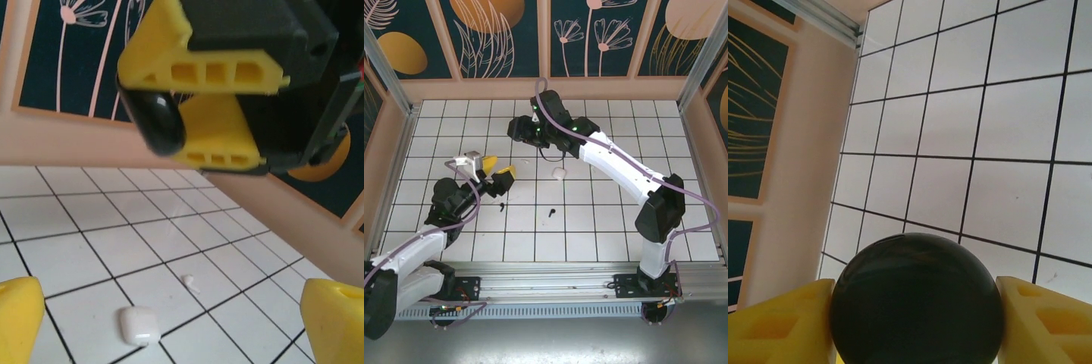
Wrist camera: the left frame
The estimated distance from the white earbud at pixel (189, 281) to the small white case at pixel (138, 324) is 135 mm.
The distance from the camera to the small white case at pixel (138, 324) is 344 mm.
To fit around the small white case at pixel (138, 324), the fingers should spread 44 mm.
